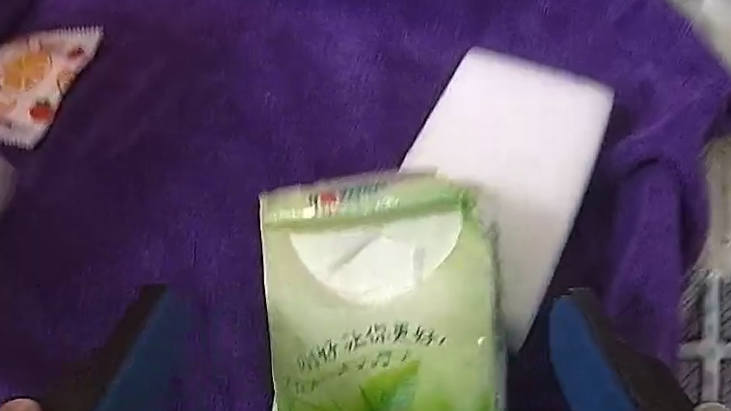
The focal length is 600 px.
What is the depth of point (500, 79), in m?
0.172
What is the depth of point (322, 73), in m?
0.224
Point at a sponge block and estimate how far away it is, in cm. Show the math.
Pixel: (510, 129)
Opposite edges: (404, 157), (572, 222)
Apparent size = √((572 − 404)² + (222 − 157)²) = 180 px
Physical size ≈ 4.9 cm
Depth = focal length × physical size ÷ apparent size = 600 × 4.9 ÷ 180 = 16.3 cm
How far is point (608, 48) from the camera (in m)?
0.188
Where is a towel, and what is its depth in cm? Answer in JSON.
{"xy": [259, 81], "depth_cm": 22.5}
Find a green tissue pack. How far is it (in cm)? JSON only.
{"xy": [385, 351], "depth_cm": 12.0}
